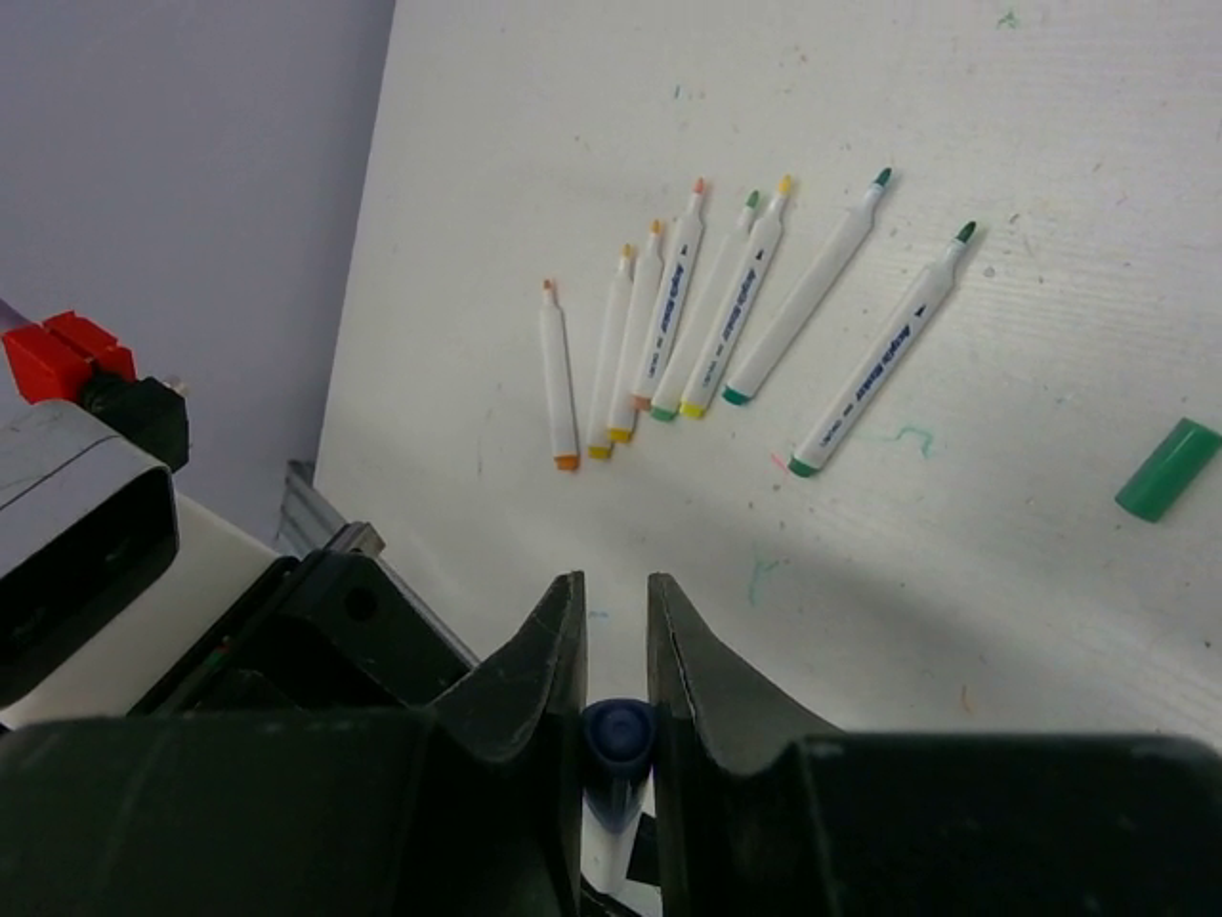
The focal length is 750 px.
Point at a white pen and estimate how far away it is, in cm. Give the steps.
Location: (936, 281)
Opposite edges: (800, 475), (975, 224)
Size in the image = √((975 − 800)² + (475 − 224)²) = 306 px
Actual size ≈ 11.1 cm
Depth = focal length × actual size / size in the image = 750 × 11.1 / 306 = 27.2 cm
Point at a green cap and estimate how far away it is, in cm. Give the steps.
Location: (1180, 457)
Opposite edges: (1152, 455), (1188, 486)
Size in the image = √((1188 − 1152)² + (486 − 455)²) = 48 px
Actual size ≈ 1.3 cm
Depth = focal length × actual size / size in the image = 750 × 1.3 / 48 = 20.3 cm
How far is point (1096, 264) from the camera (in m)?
0.235
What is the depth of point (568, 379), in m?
0.428
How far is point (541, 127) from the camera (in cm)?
45.4
